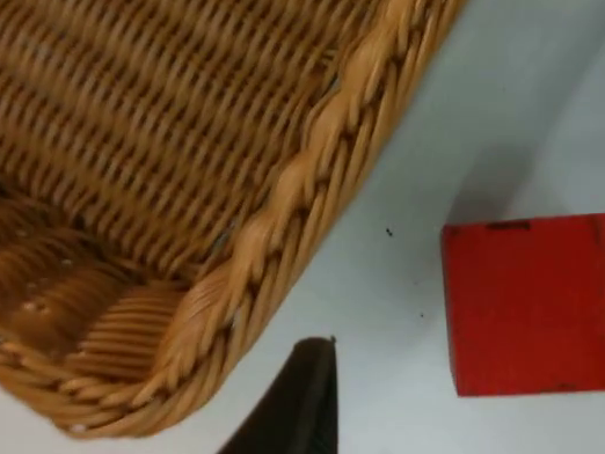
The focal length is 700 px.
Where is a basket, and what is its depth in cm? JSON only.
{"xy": [334, 141], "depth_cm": 19.2}
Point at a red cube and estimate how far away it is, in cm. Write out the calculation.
Pixel: (536, 304)
Opposite edges: (528, 219), (542, 393)
Span in pixels = sqrt((542 - 528)^2 + (393 - 219)^2) = 175 px
True span ≈ 4.8 cm
Depth = focal length * true span / span in pixels = 700 * 4.8 / 175 = 19.2 cm
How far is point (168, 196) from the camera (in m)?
0.249
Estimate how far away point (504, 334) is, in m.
0.198
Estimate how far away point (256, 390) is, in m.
0.252
